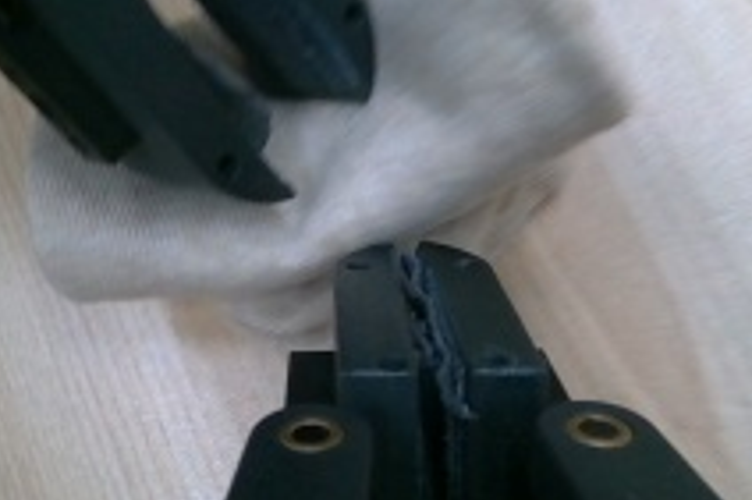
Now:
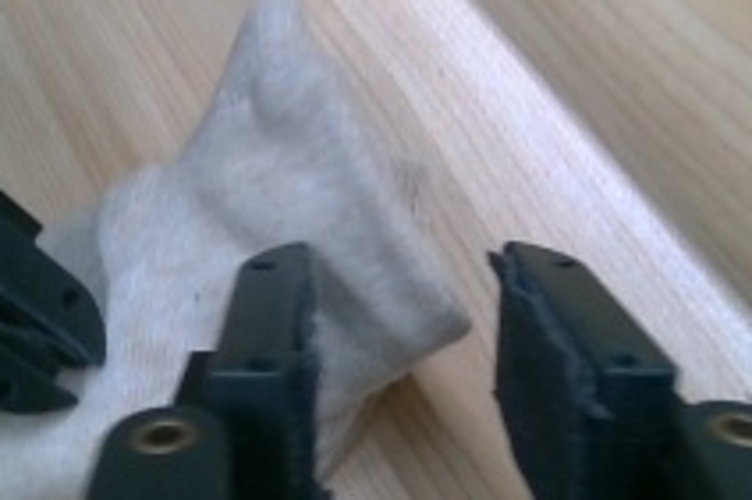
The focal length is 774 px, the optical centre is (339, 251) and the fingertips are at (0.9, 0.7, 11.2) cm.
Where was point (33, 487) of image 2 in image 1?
[137, 281]
